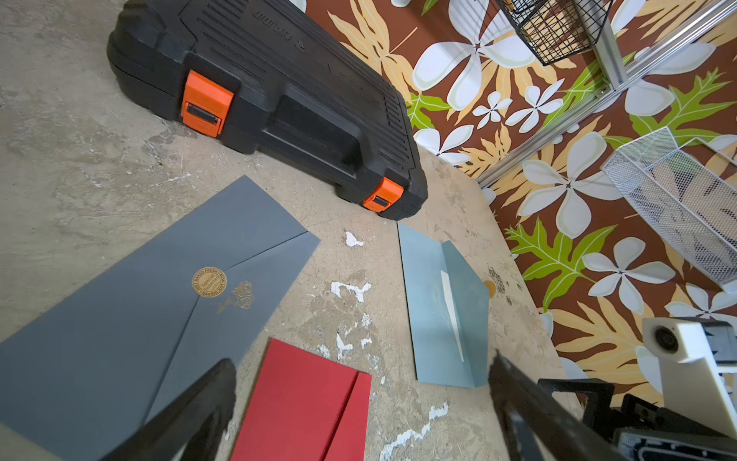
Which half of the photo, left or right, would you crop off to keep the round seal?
Right
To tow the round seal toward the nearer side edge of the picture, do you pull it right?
No
